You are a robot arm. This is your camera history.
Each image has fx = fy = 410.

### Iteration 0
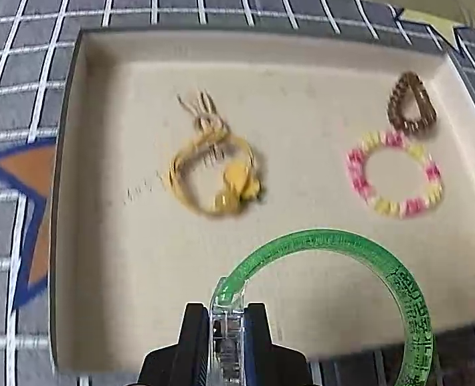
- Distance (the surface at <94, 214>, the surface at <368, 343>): 0.168 metres

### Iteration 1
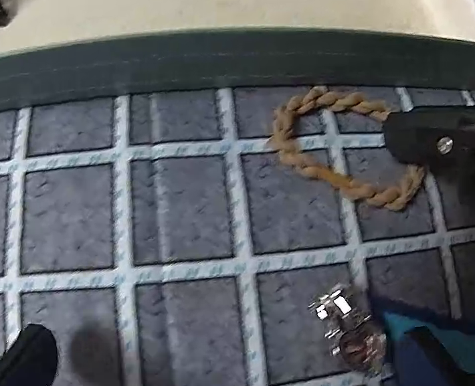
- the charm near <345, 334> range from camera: 0.128 metres
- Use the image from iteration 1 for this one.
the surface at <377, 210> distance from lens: 0.146 metres
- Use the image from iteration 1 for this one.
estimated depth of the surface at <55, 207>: 0.132 metres
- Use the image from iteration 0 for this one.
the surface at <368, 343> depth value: 0.212 metres
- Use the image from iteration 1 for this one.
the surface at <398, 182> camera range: 0.152 metres
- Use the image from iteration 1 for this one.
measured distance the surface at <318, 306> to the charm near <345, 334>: 0.013 metres
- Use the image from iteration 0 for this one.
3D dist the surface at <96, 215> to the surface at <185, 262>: 0.056 metres
